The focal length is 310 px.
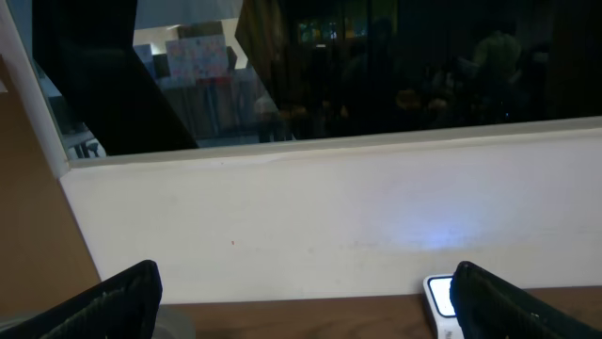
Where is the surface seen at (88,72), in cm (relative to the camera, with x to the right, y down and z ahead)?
(-43.1, -19.5, 60.8)

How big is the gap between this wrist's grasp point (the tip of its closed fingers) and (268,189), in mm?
538

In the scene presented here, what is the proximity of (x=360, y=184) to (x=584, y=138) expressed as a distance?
0.421 meters

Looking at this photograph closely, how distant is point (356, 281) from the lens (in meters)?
0.702

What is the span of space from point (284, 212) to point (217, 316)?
298 millimetres

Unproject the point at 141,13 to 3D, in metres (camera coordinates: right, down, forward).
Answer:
(-0.302, -0.291, 0.564)

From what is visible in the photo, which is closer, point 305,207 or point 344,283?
point 305,207

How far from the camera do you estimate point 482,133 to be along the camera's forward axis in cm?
58.8

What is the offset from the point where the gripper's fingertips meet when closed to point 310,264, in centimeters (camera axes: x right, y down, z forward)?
(1.8, 17.9, 59.5)

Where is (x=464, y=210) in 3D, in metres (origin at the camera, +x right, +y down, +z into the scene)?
(0.332, 0.084, 0.627)

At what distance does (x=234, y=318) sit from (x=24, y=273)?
1.329ft

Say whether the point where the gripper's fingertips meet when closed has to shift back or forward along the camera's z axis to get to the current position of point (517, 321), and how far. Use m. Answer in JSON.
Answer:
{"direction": "back", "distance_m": 0.029}

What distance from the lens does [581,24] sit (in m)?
0.535

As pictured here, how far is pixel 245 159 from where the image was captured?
60.8 centimetres

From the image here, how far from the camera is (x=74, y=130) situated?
0.652m

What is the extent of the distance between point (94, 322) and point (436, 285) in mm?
664

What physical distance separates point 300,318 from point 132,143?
53.1cm

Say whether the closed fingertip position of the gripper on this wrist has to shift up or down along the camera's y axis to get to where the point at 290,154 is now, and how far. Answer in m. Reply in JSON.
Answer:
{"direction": "up", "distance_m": 0.063}

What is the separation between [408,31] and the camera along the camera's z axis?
1.819 feet

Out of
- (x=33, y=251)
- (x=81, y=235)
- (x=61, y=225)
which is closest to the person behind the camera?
(x=33, y=251)

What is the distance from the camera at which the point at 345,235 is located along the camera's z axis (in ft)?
2.166

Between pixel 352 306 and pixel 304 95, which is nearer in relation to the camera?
pixel 304 95

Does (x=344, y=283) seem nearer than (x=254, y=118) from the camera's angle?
No

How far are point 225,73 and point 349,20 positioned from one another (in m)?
0.255

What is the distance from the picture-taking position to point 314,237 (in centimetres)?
66.5

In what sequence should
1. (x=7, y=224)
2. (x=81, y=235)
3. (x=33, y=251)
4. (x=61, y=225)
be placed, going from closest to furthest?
(x=7, y=224) → (x=33, y=251) → (x=61, y=225) → (x=81, y=235)

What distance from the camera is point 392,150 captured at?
588 millimetres
